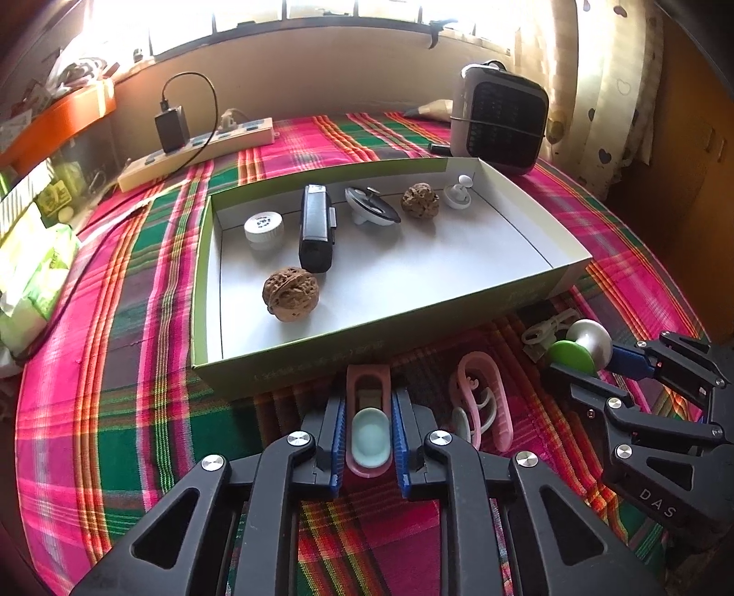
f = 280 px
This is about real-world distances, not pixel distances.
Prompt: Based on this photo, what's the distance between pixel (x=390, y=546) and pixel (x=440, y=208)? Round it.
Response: approximately 9 inches

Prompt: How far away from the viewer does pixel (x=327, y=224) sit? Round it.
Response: approximately 6 inches

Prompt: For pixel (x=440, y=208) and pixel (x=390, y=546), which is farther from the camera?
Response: pixel (x=440, y=208)

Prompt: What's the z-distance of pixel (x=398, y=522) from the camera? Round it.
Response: approximately 4 inches

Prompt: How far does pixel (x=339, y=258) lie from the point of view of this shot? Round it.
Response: approximately 7 inches

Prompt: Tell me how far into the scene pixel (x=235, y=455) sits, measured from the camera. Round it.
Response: approximately 4 inches

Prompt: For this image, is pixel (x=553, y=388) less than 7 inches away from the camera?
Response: yes

